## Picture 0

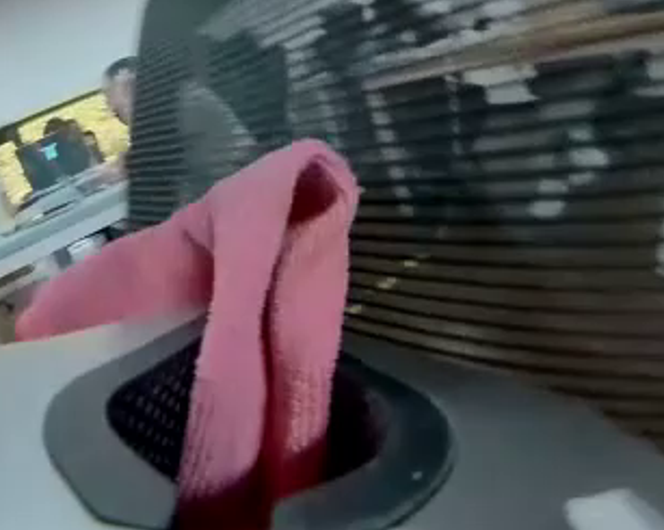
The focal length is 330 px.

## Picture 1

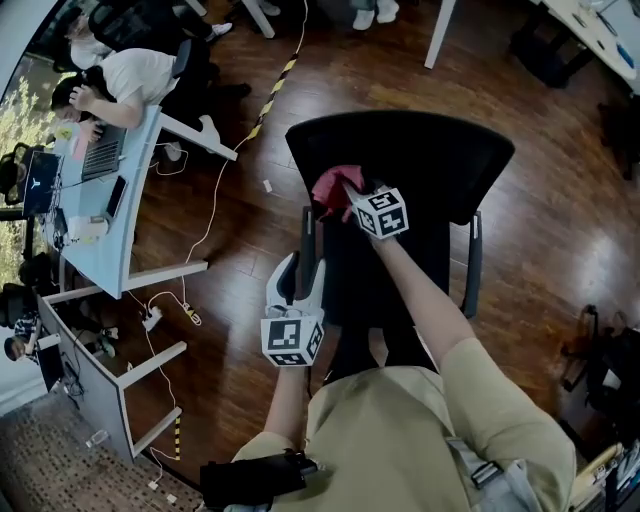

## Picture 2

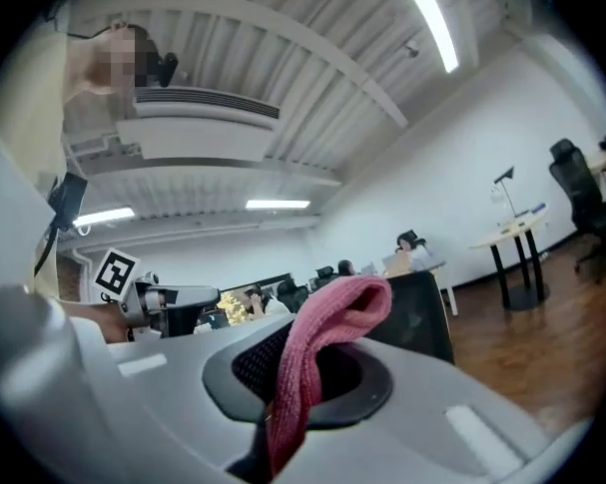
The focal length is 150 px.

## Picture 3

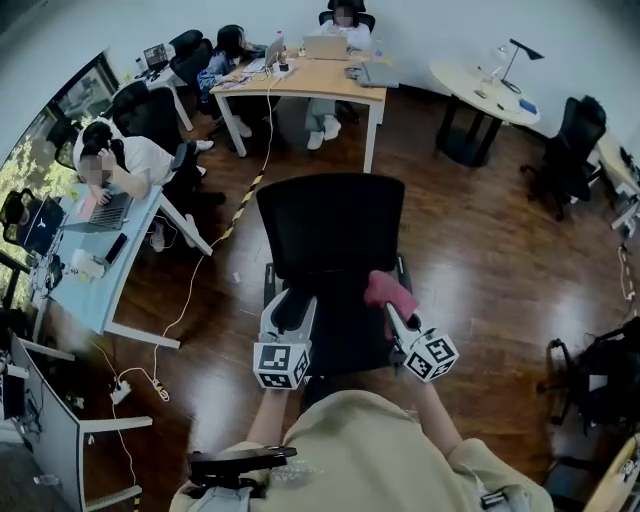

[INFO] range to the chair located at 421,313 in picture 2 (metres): 0.31
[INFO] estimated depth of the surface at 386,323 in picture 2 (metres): 0.37
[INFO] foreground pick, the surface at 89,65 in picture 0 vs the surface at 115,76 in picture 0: surface at 115,76 in picture 0
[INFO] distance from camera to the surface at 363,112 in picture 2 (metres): 1.75
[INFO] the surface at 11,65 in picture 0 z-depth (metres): 1.52
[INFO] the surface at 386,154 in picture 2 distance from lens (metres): 2.22
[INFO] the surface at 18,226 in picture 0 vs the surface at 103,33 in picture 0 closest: surface at 18,226 in picture 0
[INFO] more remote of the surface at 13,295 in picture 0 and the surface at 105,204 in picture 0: surface at 13,295 in picture 0
